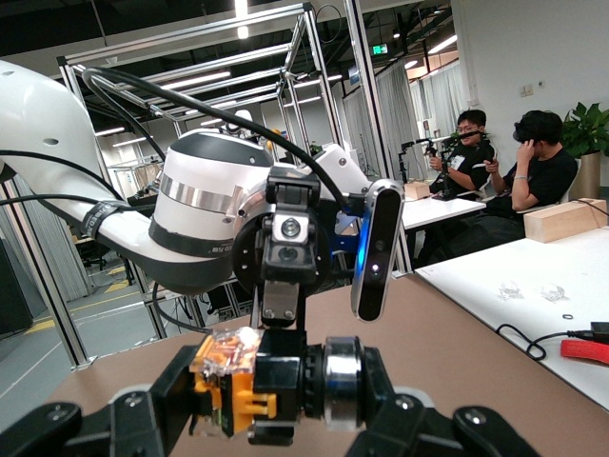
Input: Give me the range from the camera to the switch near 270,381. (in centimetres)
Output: around 13.0 centimetres
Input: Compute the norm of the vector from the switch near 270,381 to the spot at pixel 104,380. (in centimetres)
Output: around 119.1 centimetres
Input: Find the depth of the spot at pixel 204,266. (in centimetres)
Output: around 37.5 centimetres
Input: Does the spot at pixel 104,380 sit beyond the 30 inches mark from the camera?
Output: yes
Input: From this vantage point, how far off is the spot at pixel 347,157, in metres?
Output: around 0.316 metres
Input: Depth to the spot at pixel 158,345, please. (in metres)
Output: around 1.247 metres
